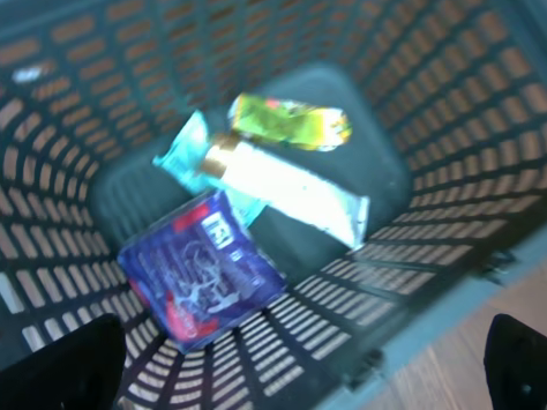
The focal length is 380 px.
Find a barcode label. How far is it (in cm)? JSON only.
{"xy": [217, 229], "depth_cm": 37.0}
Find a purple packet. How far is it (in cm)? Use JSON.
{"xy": [203, 277], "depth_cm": 36.2}
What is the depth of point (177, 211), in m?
0.39
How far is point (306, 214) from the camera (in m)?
0.42
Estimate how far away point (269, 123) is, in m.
0.42
